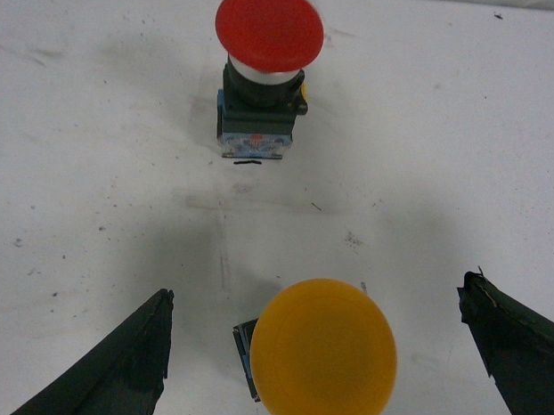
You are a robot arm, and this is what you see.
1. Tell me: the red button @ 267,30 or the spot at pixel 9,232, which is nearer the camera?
The red button @ 267,30 is closer to the camera.
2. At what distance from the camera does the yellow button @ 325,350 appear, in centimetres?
Estimated at 8.6 cm.
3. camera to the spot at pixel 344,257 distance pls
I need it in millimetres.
Depth: 176 mm.
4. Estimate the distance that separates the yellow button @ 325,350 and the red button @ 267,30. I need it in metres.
It comes to 0.103 m.
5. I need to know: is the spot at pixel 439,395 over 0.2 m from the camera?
no
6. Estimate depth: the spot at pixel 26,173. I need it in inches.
About 6.4 in.
